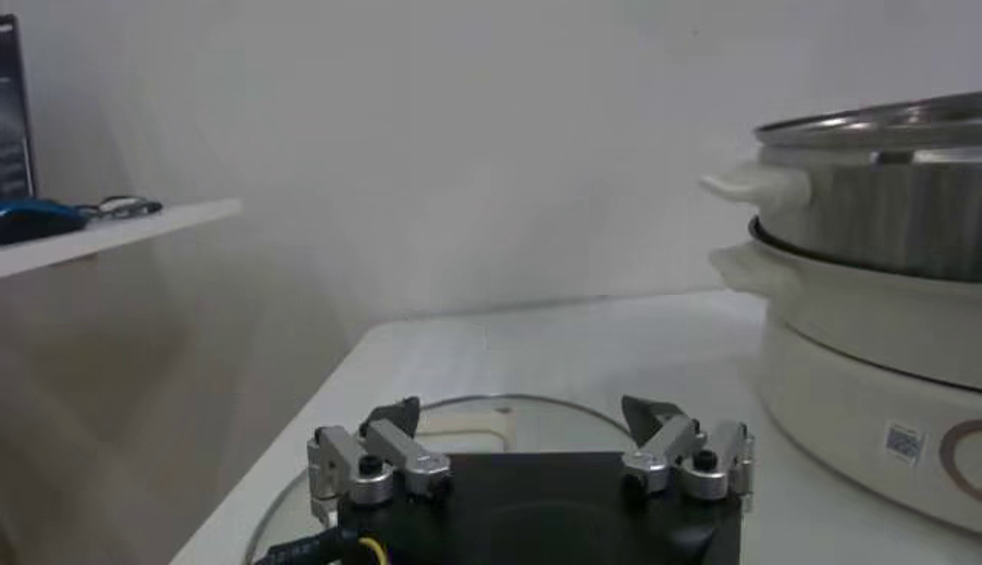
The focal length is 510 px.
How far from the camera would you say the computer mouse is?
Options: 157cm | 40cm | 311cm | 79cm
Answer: 40cm
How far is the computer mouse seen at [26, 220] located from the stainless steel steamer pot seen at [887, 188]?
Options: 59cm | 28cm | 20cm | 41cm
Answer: 59cm
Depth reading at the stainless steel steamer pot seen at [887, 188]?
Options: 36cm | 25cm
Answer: 25cm
